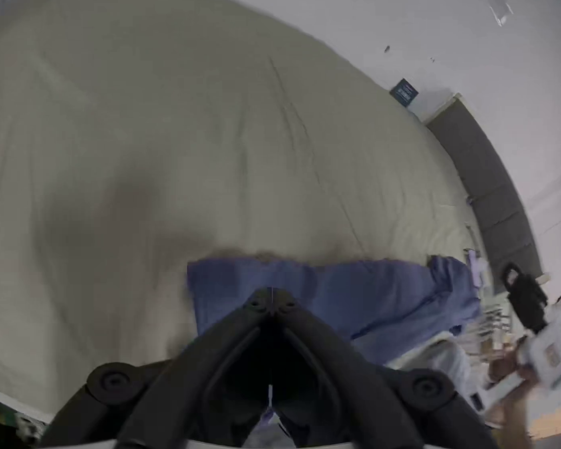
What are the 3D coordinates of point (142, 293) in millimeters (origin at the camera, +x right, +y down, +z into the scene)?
(-109, 58, 156)

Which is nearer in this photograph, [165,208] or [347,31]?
[165,208]

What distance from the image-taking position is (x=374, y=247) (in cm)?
33.4

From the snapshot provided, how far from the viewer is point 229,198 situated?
0.23 meters

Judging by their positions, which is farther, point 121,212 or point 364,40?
point 364,40

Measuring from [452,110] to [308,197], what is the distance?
143.8 centimetres

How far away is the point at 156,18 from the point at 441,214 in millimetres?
919

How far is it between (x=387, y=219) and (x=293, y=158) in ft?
0.70

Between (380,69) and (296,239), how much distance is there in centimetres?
121.8

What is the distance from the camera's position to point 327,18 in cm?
71.7

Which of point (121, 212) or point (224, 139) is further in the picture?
point (224, 139)

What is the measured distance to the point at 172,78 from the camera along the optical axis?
23.9 cm

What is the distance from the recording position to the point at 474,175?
0.90 meters

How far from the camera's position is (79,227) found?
0.456 feet

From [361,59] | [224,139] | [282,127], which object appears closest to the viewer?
[224,139]

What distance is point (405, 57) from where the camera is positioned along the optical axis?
866mm

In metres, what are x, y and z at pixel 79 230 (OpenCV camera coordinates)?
(-0.164, 0.011, 0.139)

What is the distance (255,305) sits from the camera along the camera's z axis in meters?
0.10

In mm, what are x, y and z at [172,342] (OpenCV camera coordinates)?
(-84, 97, 155)

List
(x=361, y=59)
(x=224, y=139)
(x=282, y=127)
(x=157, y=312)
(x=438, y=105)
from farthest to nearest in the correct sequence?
1. (x=438, y=105)
2. (x=361, y=59)
3. (x=282, y=127)
4. (x=224, y=139)
5. (x=157, y=312)

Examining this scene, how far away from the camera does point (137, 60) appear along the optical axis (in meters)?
0.22

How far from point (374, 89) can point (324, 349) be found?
1062 mm

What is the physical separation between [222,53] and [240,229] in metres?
0.33
